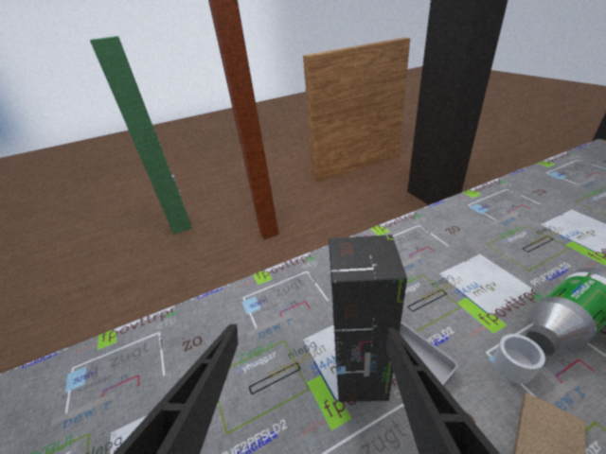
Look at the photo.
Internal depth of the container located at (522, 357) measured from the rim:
2.5 cm
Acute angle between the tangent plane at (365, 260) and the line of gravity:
90 degrees
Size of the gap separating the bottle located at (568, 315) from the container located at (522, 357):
0.6 cm
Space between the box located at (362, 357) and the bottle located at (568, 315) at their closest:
17.2 cm
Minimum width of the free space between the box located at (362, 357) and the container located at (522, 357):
13.2 cm
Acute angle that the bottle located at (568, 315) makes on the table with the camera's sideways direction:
33 degrees
